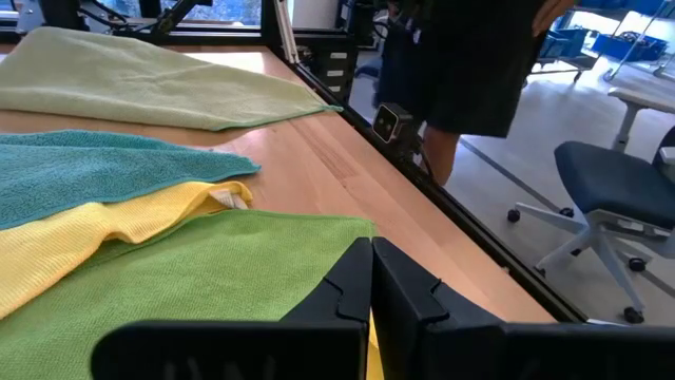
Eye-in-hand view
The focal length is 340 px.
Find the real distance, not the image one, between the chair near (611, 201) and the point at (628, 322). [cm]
I'd say 52.8 centimeters.
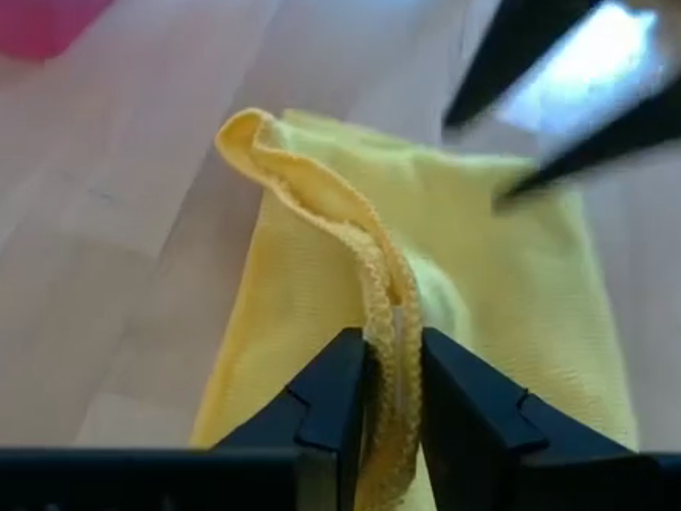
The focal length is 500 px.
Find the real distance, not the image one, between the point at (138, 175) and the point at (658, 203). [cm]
I'd say 23.8 centimeters.
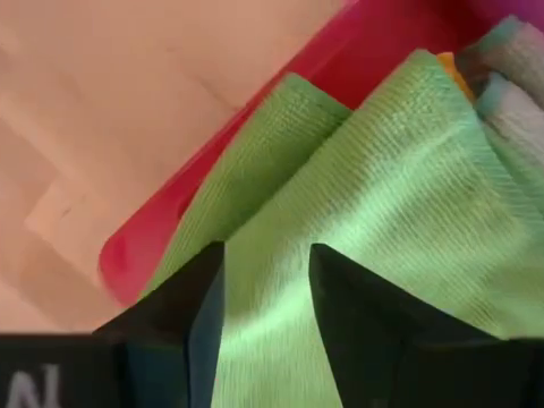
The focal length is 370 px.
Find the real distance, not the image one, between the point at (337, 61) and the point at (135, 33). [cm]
I'd say 10.1 centimeters.
